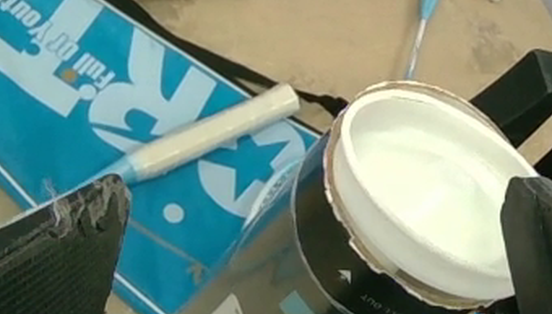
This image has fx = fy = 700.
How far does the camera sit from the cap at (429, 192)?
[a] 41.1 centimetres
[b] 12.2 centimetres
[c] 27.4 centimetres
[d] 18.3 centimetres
d
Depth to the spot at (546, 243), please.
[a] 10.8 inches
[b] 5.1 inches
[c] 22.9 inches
b
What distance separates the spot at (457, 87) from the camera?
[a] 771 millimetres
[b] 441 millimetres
a
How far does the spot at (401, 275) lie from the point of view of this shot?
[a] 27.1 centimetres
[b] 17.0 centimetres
b
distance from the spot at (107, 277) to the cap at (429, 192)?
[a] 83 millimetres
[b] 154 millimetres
a
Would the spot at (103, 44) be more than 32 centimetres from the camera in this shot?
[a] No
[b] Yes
b
